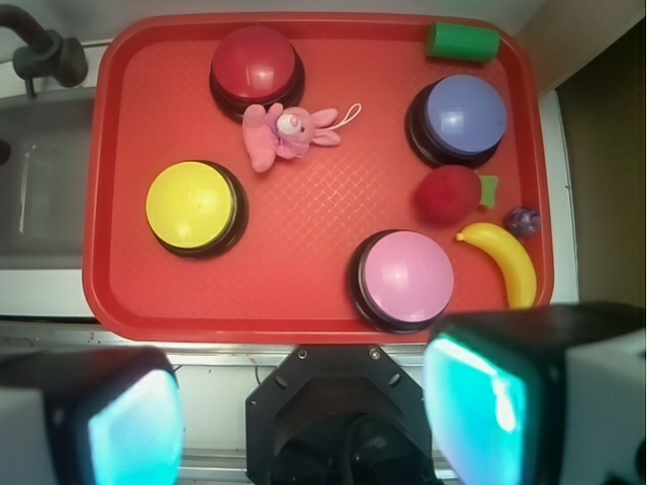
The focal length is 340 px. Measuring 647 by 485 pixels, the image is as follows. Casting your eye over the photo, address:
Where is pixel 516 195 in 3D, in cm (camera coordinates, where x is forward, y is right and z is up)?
(29.8, 19.2, 4.8)

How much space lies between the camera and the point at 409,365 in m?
0.28

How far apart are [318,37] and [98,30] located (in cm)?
21.5

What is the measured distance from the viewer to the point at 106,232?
28.4cm

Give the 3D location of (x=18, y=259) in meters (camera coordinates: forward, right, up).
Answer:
(0.286, -0.265, -0.011)

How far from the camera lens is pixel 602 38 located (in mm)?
213

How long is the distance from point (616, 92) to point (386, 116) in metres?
0.20

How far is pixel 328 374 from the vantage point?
0.875 ft

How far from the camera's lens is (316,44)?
30.7 cm

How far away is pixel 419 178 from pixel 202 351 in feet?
0.80

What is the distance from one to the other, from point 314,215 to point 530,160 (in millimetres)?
203

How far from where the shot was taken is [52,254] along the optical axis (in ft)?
0.94

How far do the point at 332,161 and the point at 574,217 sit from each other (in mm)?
241

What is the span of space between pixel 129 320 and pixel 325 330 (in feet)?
0.54

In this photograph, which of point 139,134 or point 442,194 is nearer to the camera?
point 442,194

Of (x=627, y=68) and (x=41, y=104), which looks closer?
(x=627, y=68)

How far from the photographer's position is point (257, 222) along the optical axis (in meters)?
0.29

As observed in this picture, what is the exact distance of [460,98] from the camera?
0.27 m

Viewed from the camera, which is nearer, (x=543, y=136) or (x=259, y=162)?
(x=259, y=162)

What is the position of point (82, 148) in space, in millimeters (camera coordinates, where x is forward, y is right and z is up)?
(295, -207, 92)

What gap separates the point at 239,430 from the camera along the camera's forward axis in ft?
0.92
